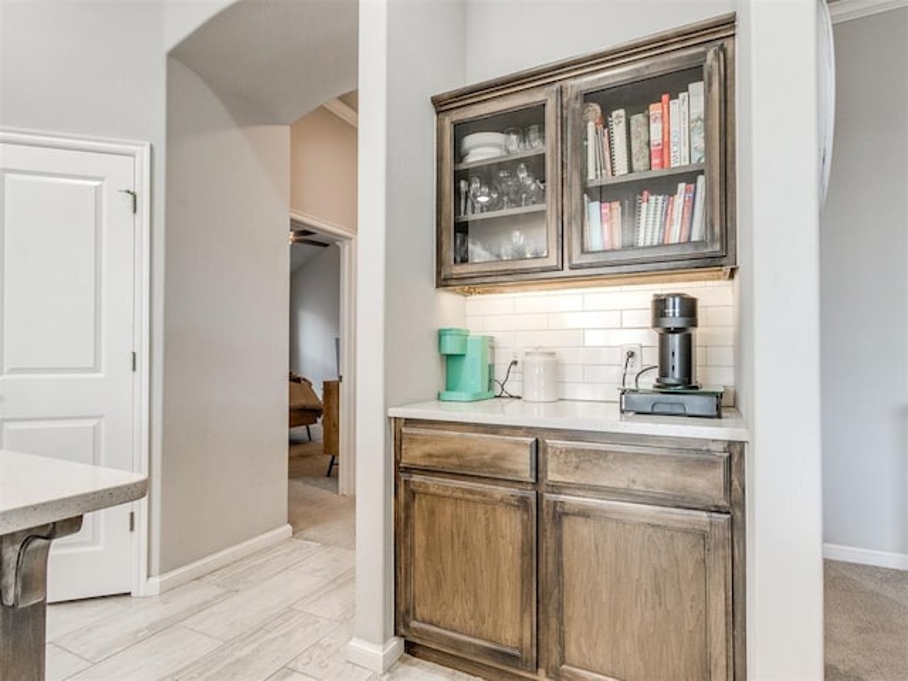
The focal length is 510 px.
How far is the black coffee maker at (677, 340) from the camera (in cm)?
178.9
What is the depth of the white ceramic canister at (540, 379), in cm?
212.8
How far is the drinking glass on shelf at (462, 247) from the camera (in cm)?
219.1
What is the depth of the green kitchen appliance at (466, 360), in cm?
221.1
